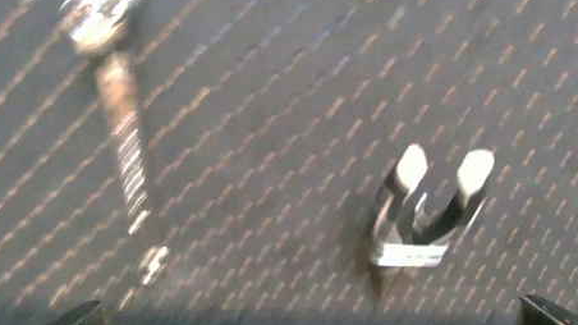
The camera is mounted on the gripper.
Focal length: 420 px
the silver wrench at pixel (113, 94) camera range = 238 millimeters
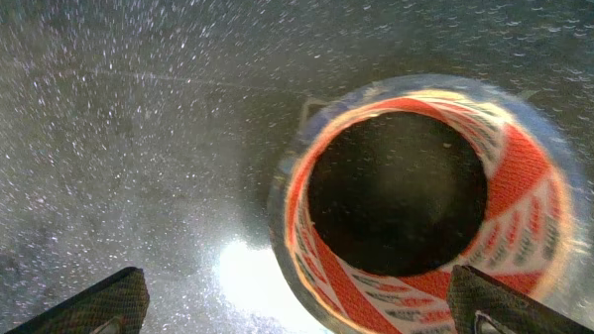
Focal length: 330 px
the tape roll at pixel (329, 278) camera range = 120 millimeters
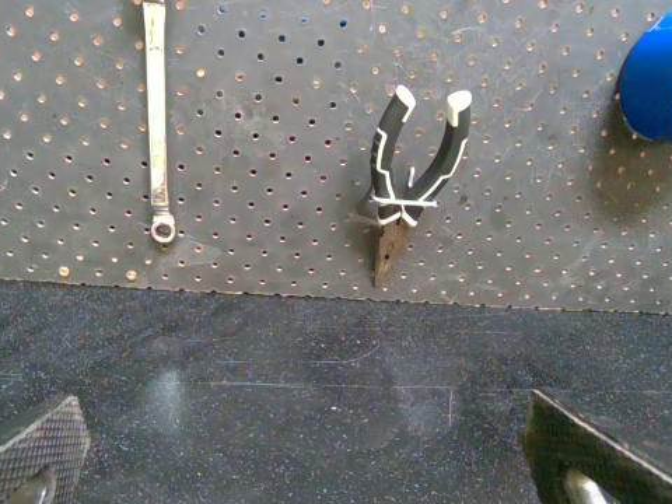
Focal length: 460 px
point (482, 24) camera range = 309 millimeters
